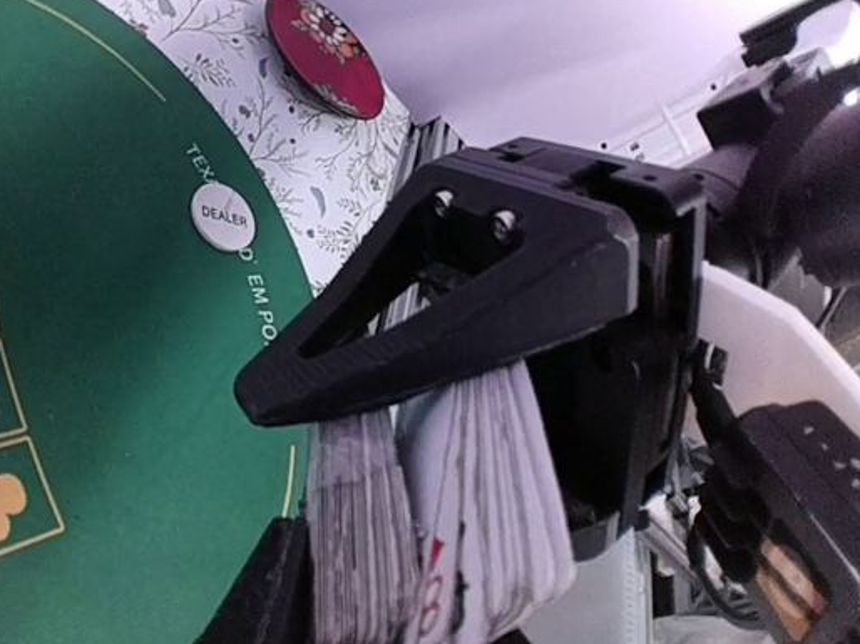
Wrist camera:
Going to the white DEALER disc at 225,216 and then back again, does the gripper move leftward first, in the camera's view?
Yes.
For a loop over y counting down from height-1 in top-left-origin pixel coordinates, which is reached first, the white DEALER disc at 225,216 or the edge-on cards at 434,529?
The edge-on cards.
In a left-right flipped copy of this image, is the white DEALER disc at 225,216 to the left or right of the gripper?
Right.
